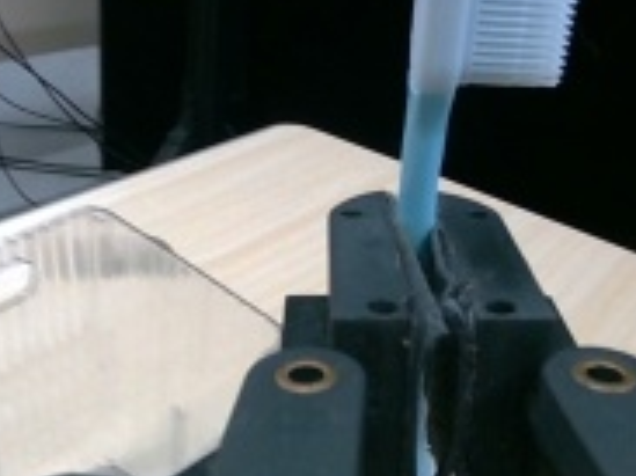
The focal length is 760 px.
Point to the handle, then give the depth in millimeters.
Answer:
(418, 151), 91 millimeters

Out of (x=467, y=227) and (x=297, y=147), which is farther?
(x=297, y=147)

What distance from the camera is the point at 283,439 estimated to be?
0.208ft

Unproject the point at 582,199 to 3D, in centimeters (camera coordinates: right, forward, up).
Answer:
(37.2, 104.6, 5.4)

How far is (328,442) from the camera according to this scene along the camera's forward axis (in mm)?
63

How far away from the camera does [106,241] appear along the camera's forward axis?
26.2 cm

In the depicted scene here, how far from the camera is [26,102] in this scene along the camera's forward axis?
6.152 ft

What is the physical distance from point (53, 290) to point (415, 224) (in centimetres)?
19.2

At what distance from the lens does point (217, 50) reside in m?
1.304

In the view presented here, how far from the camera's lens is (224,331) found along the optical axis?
24.5 cm

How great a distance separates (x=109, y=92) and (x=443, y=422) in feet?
4.751

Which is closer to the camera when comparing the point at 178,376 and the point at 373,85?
the point at 178,376

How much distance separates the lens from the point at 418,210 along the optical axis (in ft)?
0.316

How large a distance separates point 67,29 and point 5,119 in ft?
1.328

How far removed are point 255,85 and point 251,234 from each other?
0.918 metres

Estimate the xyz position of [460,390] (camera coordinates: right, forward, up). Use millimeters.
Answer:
(15, 80, -16)

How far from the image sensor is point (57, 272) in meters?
0.259

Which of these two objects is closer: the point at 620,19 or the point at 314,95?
the point at 620,19
